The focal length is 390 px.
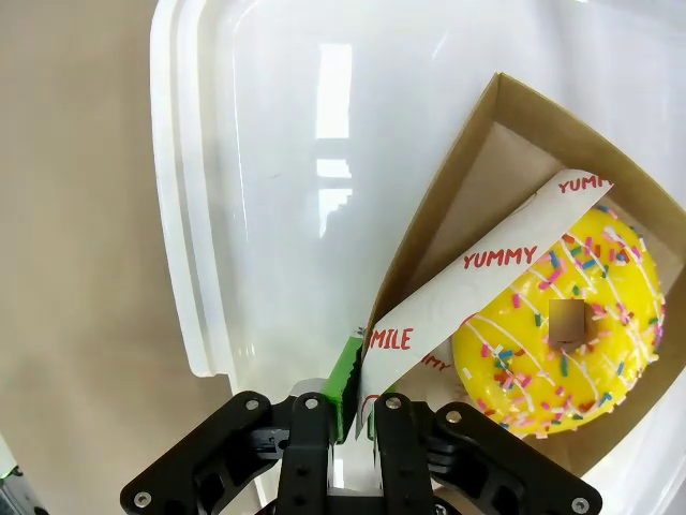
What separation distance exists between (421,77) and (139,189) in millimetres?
131

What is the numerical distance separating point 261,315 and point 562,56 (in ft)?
0.557

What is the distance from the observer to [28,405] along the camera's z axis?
0.208m

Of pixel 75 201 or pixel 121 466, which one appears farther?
pixel 121 466

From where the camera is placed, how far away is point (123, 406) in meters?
0.197

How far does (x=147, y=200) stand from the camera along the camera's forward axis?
6.36 inches

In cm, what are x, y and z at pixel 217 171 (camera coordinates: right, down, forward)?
(-4.9, -3.6, 14.2)

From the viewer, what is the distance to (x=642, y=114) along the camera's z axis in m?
0.133

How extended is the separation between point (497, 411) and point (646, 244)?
3.88 inches

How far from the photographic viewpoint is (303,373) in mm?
172

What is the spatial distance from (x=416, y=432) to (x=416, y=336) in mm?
35

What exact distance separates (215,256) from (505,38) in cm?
14.3

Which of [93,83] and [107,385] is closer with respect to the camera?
[93,83]

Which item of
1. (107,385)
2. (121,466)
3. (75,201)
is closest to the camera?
(75,201)

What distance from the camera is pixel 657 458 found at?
7.10 inches

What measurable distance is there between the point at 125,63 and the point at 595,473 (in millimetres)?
343

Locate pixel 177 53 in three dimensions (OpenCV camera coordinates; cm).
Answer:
(-6.1, -7.8, 12.0)

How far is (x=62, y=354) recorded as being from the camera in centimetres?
19.1

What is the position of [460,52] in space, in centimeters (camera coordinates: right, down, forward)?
(4.4, -8.2, 13.0)

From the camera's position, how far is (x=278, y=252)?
6.09 inches

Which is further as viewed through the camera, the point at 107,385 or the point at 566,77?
the point at 107,385

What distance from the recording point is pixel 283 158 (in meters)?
0.144

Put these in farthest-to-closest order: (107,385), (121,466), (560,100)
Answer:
(121,466), (107,385), (560,100)
